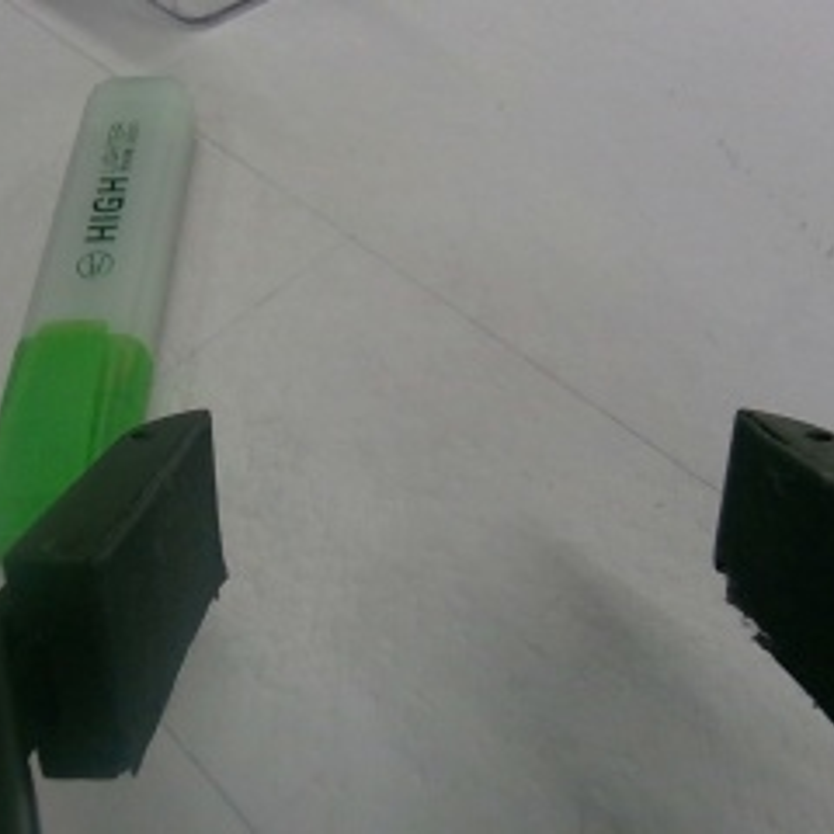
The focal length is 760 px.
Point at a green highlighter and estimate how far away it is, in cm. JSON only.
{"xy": [78, 387], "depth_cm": 13.1}
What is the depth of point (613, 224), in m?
0.17
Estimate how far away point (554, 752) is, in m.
0.12
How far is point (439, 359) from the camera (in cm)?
15.3
